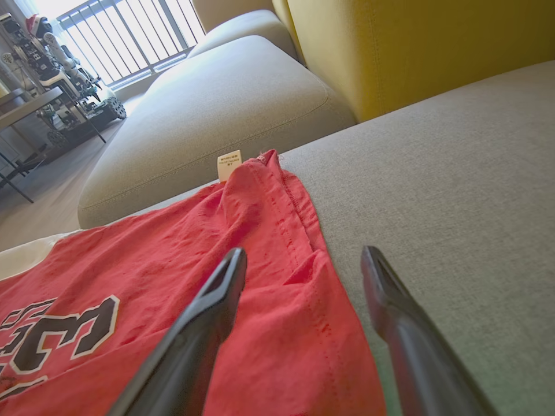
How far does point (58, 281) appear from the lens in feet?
0.859

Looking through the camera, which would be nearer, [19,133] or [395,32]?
[395,32]

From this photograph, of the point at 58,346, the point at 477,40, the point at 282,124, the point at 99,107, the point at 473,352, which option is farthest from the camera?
the point at 99,107

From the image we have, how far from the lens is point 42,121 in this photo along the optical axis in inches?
96.81

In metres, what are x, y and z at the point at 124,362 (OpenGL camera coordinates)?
(-0.077, -0.078, -0.148)

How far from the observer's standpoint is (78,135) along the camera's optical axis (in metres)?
2.443

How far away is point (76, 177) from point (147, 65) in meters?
1.919

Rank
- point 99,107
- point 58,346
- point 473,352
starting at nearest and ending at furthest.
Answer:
point 473,352
point 58,346
point 99,107

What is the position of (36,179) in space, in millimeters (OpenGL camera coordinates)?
(-1741, 203, -2169)

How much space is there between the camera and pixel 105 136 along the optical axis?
7.630 feet

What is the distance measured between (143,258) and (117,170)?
15.55 inches

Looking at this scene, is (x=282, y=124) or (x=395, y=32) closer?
(x=395, y=32)

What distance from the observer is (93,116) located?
7.904ft

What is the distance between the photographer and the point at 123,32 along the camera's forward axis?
2988 millimetres

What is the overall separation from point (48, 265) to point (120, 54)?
3596 mm

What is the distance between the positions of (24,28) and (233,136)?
275.6 cm

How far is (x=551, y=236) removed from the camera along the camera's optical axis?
0.441 feet

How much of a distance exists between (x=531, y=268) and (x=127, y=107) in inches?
130.30

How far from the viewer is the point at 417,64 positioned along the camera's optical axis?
38.2 centimetres

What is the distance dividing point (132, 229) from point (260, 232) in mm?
135

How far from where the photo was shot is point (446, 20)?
0.343 m

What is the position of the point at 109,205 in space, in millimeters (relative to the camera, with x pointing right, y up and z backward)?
(-297, 4, -532)

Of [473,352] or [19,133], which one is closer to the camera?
[473,352]
